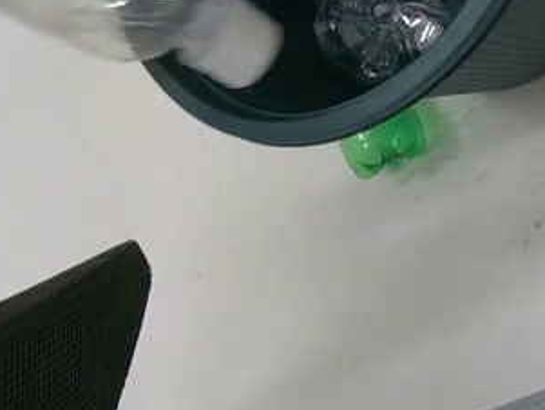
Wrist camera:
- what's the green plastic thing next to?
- It's next to the dark round bin, partly hidden by its rim.
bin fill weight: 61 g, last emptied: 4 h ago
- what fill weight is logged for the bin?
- 61 g
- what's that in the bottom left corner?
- It's a black, pointed piece with a mesh-like texture, probably a gripper finger.
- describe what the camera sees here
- A dark round bin with clear plastic inside sits on a pale surface, with a translucent green plastic item beside it, a blurry clear bottle-like object at the top left and a black textured piece at the lower left.
- Find the depth of the green bottle at <390, 144>.
- About 0.495 metres.
